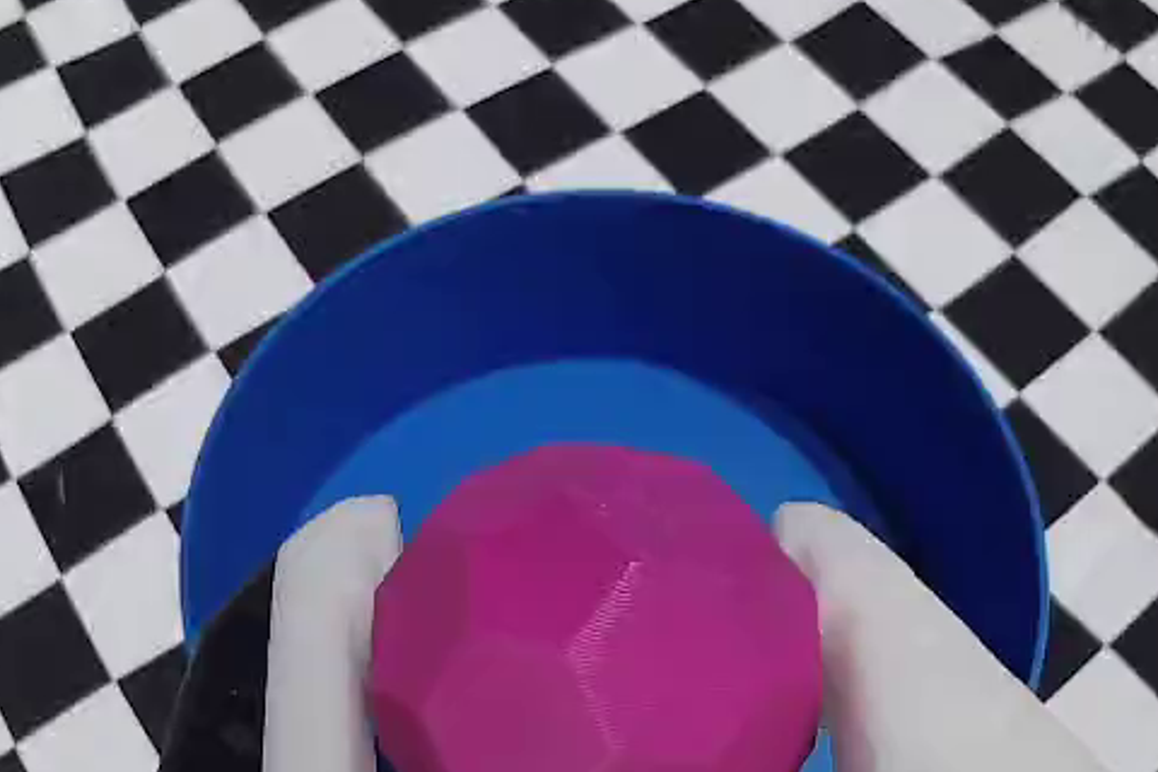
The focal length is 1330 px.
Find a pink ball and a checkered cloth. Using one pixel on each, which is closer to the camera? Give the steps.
Pink ball: at (597, 667), depth ≈ 8.3 cm
Checkered cloth: at (83, 155), depth ≈ 22.4 cm
Comparison: 8.3 < 22.4
Answer: pink ball
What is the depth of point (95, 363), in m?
0.200
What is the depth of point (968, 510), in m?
0.166
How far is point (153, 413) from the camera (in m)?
0.195
